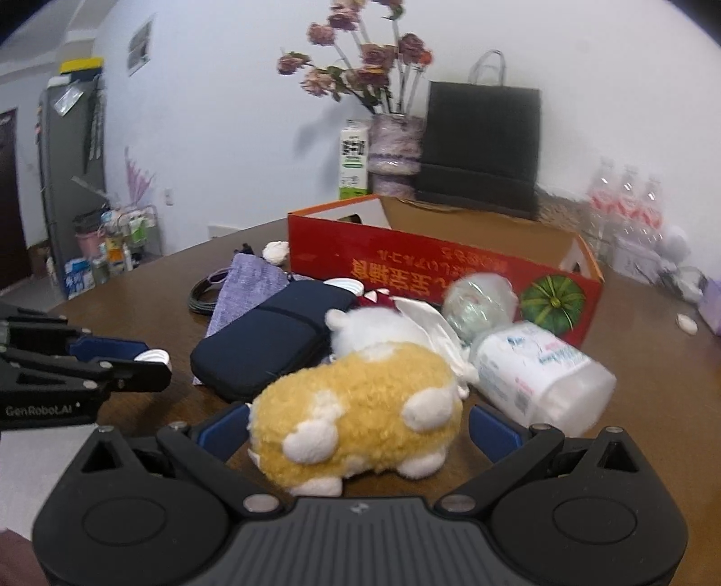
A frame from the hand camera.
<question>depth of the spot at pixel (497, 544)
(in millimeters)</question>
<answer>around 43 mm</answer>
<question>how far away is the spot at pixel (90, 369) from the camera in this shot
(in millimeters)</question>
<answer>around 123 mm</answer>
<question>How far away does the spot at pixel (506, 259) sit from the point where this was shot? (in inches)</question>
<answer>around 10.4 in</answer>
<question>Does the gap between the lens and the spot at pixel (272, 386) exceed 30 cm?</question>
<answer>nope</answer>
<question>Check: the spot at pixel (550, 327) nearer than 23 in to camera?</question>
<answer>yep</answer>
